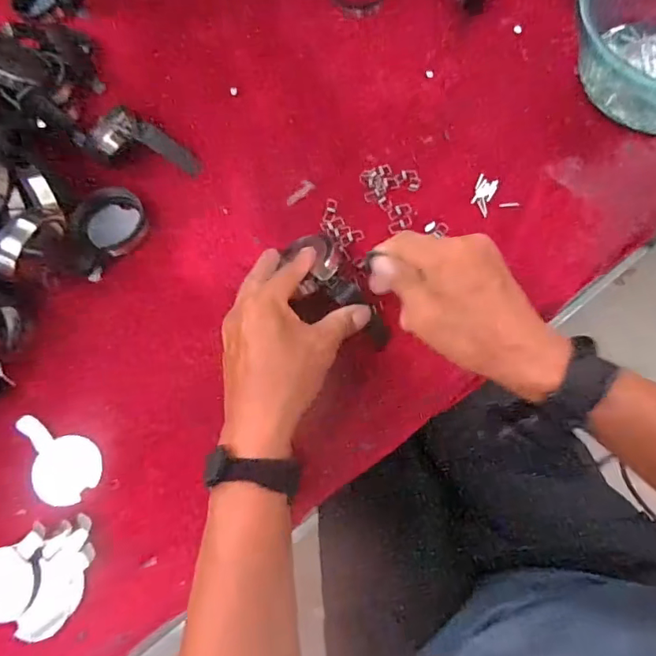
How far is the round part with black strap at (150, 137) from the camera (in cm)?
50.4
